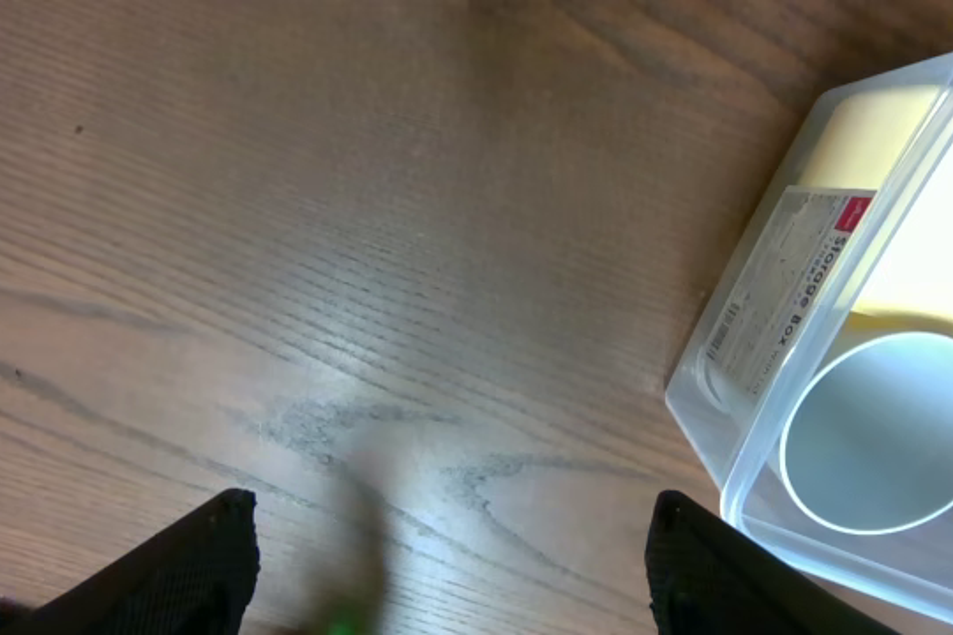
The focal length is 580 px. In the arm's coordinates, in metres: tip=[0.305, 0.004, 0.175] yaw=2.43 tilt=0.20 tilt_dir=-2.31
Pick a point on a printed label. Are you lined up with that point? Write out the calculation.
Printed label: at (817, 214)
Going straight down, the gripper lands at: (440, 290)
Offset right in the image ≈ 0.139 m
Offset up in the image ≈ 0.043 m
Image right, in the arm's axes = (cos(yaw), sin(yaw)) = (cos(2.43), sin(2.43)) = (-0.757, 0.653)
Image up, in the arm's axes = (-sin(yaw), cos(yaw)) = (-0.653, -0.757)
Move = offset right · image right + offset up · image up = 0.139 · (-0.757, 0.653) + 0.043 · (-0.653, -0.757) = (-0.133, 0.058) m
Goal = tip + move = (0.305, 0.004) + (-0.133, 0.058) = (0.172, 0.062) m
Distance to move = √((-0.133)² + 0.058²) = 0.145 m
Lined up (within 0.02 m)? 0.145 ≥ 0.02, so no
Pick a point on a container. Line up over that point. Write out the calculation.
Container: at (916, 581)
Going straight down, the gripper lands at: (440, 290)
Offset right in the image ≈ 0.177 m
Offset up in the image ≈ -0.088 m
Image right, in the arm's axes = (cos(yaw), sin(yaw)) = (cos(2.43), sin(2.43)) = (-0.757, 0.653)
Image up, in the arm's axes = (-sin(yaw), cos(yaw)) = (-0.653, -0.757)
Move = offset right · image right + offset up · image up = 0.177 · (-0.757, 0.653) + (-0.088) · (-0.653, -0.757) = (-0.077, 0.182) m
Goal = tip + move = (0.305, 0.004) + (-0.077, 0.182) = (0.228, 0.186) m
Distance to move = √((-0.077)² + 0.182²) = 0.198 m
Lined up to begin with (within 0.02 m)? 0.198 ≥ 0.02, so no
